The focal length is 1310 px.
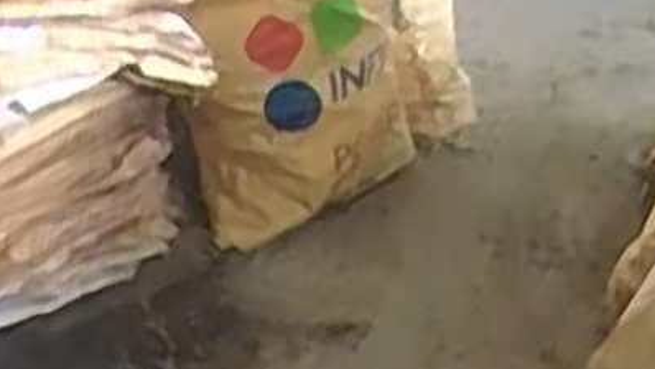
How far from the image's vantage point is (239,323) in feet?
5.656

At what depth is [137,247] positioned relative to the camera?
5.291ft

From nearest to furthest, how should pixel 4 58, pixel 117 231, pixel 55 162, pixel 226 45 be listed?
pixel 4 58
pixel 55 162
pixel 117 231
pixel 226 45

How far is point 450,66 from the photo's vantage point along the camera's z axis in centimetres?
207.7

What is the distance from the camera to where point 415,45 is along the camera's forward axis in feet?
6.644

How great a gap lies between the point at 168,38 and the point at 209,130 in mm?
408

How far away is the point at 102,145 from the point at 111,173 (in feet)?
0.208

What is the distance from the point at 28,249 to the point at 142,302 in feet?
1.239

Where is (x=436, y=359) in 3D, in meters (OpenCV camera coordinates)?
(0.134, 0.216, 1.629)

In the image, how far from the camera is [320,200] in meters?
1.830

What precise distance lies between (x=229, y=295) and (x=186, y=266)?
0.074m

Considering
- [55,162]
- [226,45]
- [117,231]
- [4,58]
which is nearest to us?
[4,58]

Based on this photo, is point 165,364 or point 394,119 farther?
point 394,119

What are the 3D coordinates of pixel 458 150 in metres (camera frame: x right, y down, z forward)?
(0.206, -0.054, 2.082)

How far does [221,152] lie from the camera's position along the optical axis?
185.3 centimetres

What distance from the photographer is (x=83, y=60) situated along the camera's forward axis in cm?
128.5

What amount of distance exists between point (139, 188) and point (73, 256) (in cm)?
16.7

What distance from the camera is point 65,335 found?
1.584 m

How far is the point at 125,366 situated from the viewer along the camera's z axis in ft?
5.214

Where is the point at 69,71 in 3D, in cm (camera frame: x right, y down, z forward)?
(-25.4, -11.1, 127.5)

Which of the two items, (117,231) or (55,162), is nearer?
(55,162)

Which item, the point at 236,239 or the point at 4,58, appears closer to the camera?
the point at 4,58

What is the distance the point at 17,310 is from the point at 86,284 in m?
0.113
